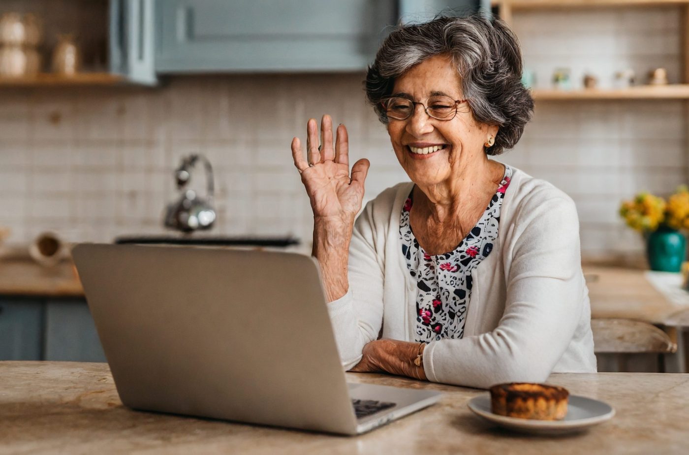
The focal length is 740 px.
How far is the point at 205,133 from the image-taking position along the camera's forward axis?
10.5ft

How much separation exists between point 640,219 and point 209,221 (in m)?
1.63

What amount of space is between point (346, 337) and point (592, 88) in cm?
186

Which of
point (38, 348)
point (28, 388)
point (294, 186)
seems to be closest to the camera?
point (28, 388)

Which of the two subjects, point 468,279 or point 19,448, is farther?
point 468,279

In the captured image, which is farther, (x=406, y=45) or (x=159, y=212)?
(x=159, y=212)

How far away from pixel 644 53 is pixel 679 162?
0.46 m

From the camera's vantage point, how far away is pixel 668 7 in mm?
2922

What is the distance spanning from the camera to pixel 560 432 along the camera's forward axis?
2.76 ft

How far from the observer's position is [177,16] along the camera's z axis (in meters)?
2.83

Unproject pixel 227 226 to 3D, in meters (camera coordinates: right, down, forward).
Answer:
(-0.51, 0.00, 3.18)

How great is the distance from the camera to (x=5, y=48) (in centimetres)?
300

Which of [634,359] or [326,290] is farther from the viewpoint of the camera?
[634,359]

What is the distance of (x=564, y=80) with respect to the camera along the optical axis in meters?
2.81

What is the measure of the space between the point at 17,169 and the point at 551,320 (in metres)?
2.77

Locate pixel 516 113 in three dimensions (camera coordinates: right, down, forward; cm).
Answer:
(37, -25, 159)

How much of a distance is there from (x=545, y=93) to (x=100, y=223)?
1953mm

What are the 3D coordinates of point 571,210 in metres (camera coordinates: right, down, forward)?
(0.43, -0.03, 1.41)

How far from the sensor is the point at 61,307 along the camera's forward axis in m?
2.57

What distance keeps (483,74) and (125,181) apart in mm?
2139

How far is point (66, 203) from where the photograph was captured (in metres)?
3.27

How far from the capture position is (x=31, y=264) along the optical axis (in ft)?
9.96

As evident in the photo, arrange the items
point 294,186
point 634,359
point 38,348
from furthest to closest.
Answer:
point 294,186 > point 38,348 > point 634,359
